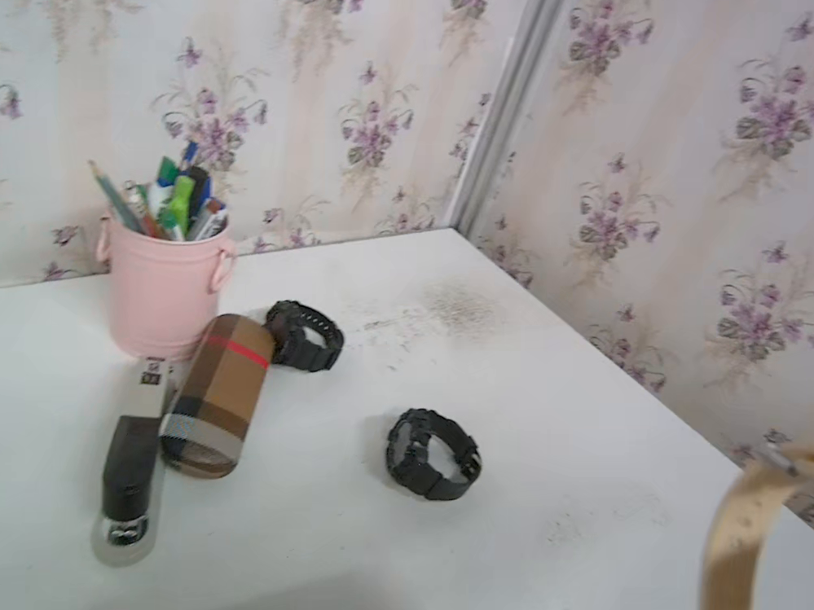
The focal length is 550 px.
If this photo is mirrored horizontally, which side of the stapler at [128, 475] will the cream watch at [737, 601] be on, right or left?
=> left
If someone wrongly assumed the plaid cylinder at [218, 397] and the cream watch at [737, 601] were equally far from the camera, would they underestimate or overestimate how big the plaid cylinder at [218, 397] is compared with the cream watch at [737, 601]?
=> underestimate
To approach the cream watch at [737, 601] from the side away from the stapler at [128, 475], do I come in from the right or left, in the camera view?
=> right
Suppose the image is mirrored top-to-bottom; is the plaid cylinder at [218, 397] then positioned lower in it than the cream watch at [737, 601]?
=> yes
